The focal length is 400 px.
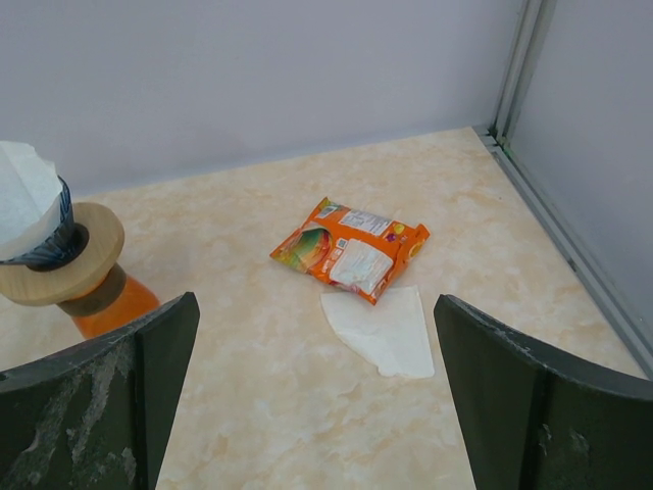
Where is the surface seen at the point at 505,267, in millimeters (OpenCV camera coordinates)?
(221, 24, 490)

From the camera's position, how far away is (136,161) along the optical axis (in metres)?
0.636

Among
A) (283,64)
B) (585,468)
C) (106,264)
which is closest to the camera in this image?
(585,468)

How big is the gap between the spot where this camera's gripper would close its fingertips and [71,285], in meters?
0.302

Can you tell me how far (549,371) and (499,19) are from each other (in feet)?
2.034

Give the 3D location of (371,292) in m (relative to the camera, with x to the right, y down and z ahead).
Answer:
(0.051, 0.049, 0.446)

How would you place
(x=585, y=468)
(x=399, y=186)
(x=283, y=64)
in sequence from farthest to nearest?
(x=399, y=186) > (x=283, y=64) > (x=585, y=468)

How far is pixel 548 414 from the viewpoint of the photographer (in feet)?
0.251

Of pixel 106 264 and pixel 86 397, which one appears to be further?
pixel 106 264

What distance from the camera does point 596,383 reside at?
0.072m

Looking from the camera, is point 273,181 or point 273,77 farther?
point 273,181

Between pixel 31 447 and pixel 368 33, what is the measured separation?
586mm

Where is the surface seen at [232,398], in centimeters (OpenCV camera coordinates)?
(-9.9, 15.8, 41.9)

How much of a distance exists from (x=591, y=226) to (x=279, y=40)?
0.480m

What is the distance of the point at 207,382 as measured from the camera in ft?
1.417

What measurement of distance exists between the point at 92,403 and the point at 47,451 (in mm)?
13

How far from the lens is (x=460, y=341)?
0.123m

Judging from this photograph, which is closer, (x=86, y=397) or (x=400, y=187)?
(x=86, y=397)

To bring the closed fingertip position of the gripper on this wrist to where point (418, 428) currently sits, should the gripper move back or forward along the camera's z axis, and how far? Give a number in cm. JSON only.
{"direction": "forward", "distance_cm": 23.5}

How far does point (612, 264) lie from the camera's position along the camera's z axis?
49.1 centimetres

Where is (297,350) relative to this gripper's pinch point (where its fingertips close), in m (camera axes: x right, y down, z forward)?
(-0.029, 0.094, 0.297)

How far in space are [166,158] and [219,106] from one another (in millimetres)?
130

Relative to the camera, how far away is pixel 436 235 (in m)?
0.532

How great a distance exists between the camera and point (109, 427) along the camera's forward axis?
0.087 m

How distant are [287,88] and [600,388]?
0.585m

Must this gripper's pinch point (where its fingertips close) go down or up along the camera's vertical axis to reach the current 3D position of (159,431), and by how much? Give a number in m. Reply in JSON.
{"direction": "down", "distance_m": 0.032}

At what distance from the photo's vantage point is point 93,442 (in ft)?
0.264
